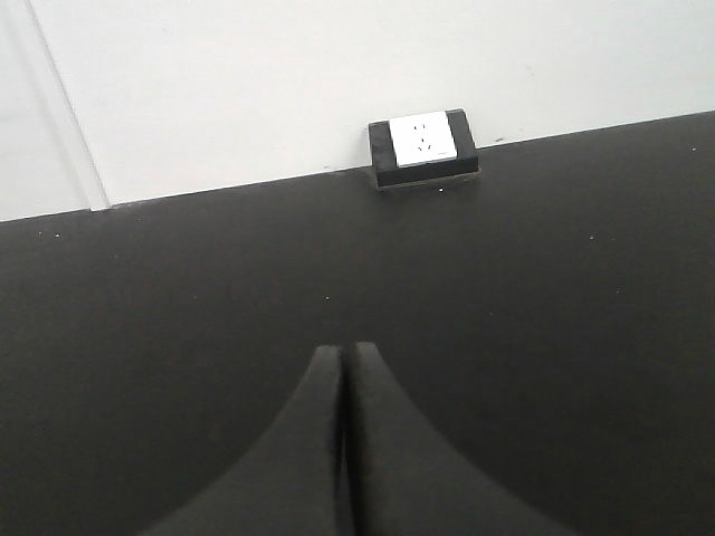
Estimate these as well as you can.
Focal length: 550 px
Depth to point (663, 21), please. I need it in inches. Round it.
31 inches or so.
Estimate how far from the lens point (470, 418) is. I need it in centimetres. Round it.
It's roughly 41 centimetres from the lens.
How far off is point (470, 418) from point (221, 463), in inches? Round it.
Straight line: 7 inches.
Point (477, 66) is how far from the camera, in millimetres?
The depth is 796 millimetres.
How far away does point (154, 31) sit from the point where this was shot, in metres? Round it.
I'd estimate 0.75 metres.
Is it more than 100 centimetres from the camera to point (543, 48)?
no
